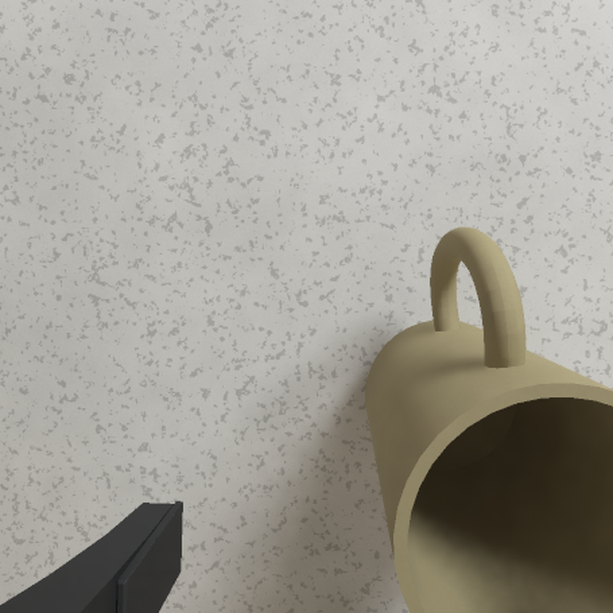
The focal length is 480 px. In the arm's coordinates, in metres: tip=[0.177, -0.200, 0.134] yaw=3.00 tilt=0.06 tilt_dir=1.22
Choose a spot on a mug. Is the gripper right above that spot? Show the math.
Mug: at (519, 485)
Spot straight below the gripper: (370, 397)
Error right in the image ≈ 0.054 m
Error up in the image ≈ -0.022 m
Image right, in the arm's axes = (cos(yaw), sin(yaw)) = (cos(3.00), sin(3.00)) = (-0.990, 0.141)
Image up, in the arm's axes = (-sin(yaw), cos(yaw)) = (-0.141, -0.990)
Move = error right × image right + error up × image up = 0.054 × (-0.990, 0.141) + (-0.022) × (-0.141, -0.990) = (-0.050, 0.029) m
Target = tip + move = (0.177, -0.200) + (-0.050, 0.029) = (0.127, -0.171) m
Distance to move = √((-0.050)² + 0.029²) = 0.058 m
Lined up (within 0.02 m)? 0.058 ≥ 0.02, so no
